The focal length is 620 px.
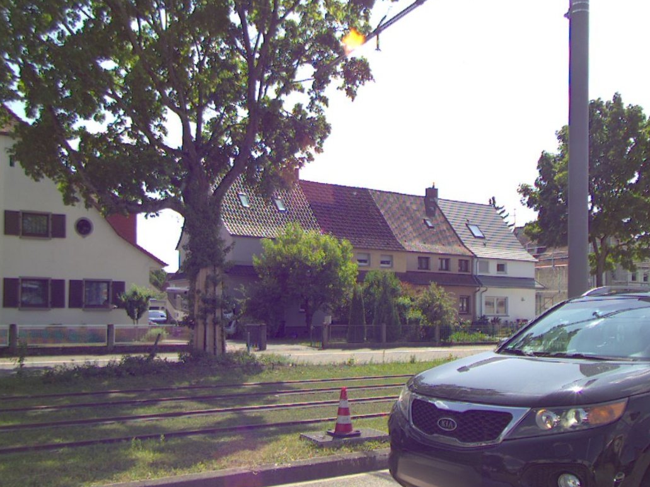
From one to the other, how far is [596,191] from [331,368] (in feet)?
56.5

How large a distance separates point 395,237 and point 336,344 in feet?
58.7

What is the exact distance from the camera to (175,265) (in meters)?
16.4

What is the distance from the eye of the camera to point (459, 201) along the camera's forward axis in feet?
169

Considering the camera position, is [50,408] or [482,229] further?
[482,229]

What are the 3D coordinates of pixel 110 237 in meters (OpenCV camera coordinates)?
(-9.77, -0.25, 28.05)

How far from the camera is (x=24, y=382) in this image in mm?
11467

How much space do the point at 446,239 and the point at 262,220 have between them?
15.2 metres

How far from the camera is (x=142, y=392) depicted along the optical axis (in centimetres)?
1097

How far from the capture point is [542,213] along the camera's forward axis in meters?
24.7

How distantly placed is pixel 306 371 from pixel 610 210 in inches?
593

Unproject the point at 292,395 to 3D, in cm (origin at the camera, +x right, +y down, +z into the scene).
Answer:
(-58, 257, 1074)

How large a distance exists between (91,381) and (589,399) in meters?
10.4

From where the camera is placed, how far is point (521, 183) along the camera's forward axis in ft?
86.6

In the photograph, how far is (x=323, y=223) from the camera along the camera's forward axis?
40.8 metres

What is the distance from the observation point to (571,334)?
5423mm

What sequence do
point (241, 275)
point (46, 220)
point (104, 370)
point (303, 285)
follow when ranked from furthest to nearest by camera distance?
point (241, 275) → point (303, 285) → point (46, 220) → point (104, 370)

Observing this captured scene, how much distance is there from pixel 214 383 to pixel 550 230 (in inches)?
726

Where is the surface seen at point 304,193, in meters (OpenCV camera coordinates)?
(-1.43, -3.22, 42.53)

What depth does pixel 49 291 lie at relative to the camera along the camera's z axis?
26.4 metres

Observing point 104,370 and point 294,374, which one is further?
point 294,374

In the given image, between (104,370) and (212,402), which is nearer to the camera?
(212,402)

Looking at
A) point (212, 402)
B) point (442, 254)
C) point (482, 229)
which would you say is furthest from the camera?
point (482, 229)
